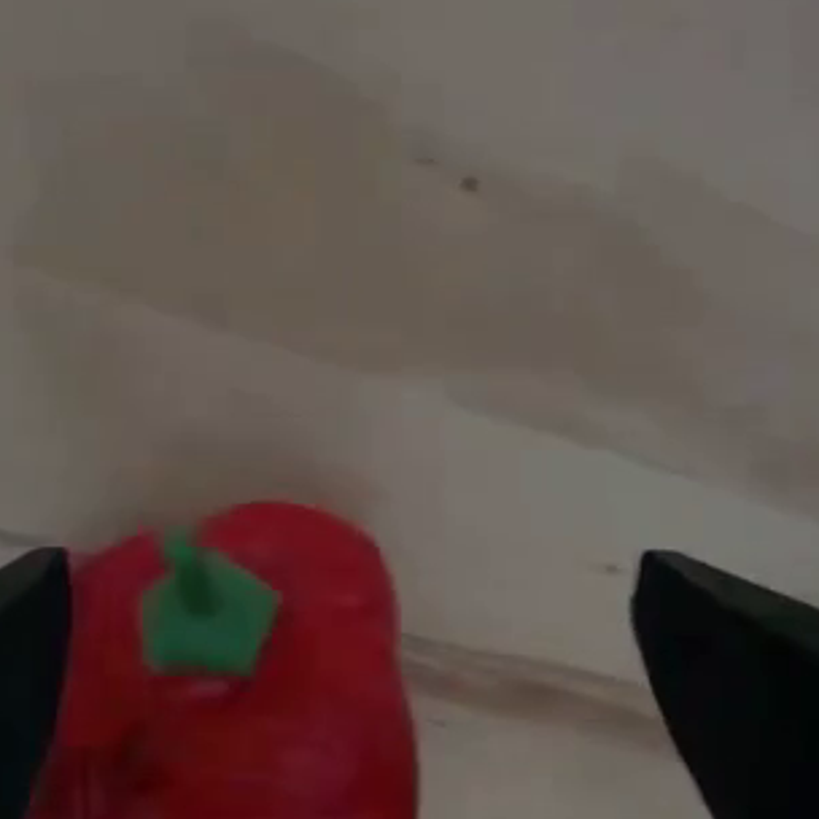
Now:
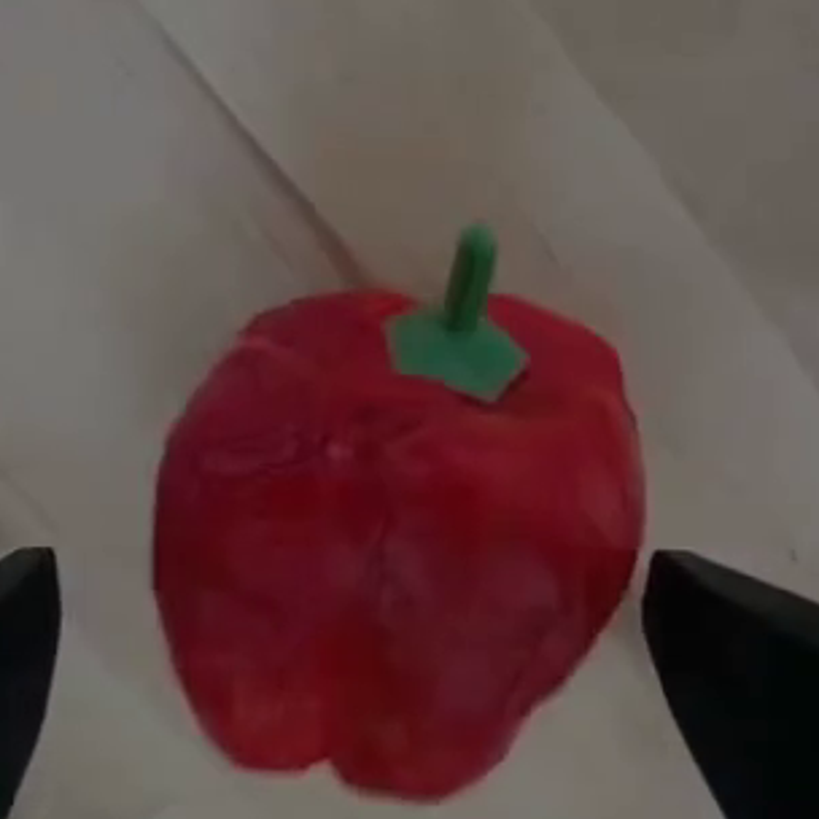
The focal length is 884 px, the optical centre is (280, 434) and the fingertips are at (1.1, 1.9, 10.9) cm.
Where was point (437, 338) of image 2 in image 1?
[185, 620]
